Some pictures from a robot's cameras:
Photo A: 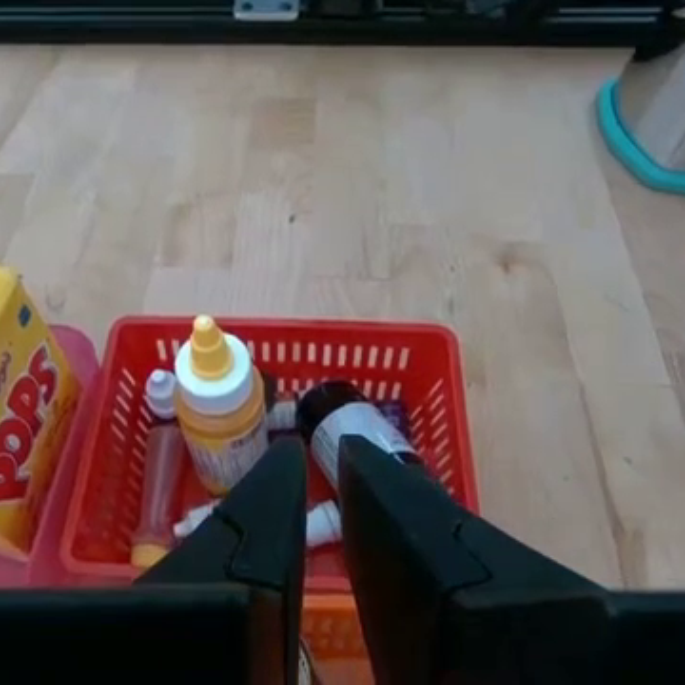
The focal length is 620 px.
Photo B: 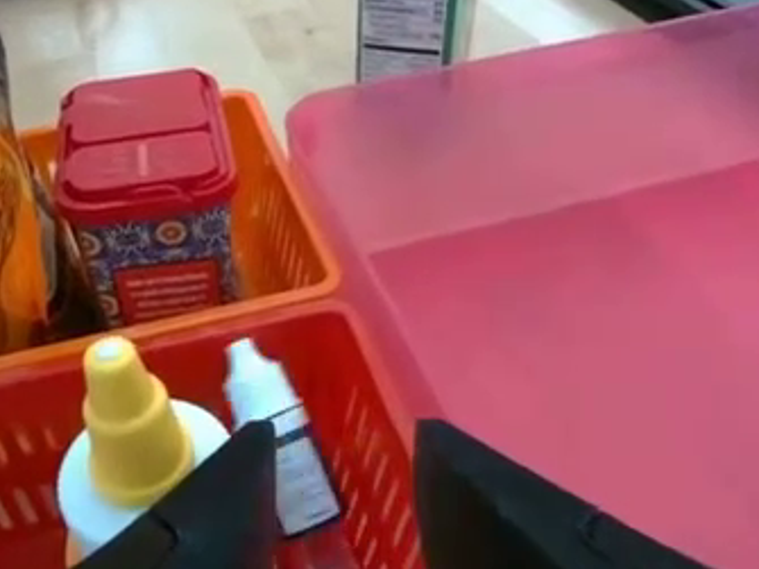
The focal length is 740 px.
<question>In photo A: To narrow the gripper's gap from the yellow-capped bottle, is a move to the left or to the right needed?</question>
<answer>Left</answer>
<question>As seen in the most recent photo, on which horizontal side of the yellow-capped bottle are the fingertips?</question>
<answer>Right</answer>
